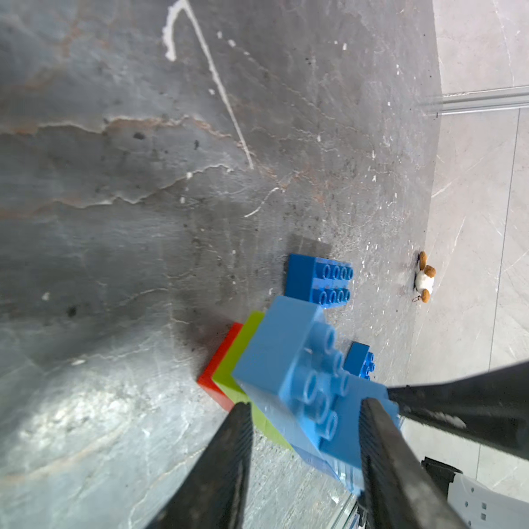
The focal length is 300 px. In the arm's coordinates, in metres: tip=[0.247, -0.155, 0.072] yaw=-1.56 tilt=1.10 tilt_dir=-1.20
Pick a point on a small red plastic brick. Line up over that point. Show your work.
Small red plastic brick: pixel (205, 381)
Where the gripper would land: (179, 371)
Gap right in the picture ≈ 0.012 m
Gap up in the picture ≈ -0.009 m
Picture right, in the arm's axes = (cos(yaw), sin(yaw)) = (cos(-1.56), sin(-1.56)) = (0.011, -1.000)
Picture up, in the arm's axes = (-sin(yaw), cos(yaw)) = (1.000, 0.011)
Move = gap right × picture right + gap up × picture up = 0.012 × (0.011, -1.000) + (-0.009) × (1.000, 0.011) = (-0.009, -0.012) m
Goal = tip + move = (0.247, -0.155) + (-0.009, -0.012) = (0.238, -0.167) m
Distance to move = √((-0.009)² + (-0.012)²) = 0.015 m
Already lined up (within 0.02 m)? 0.015 < 0.02, so yes
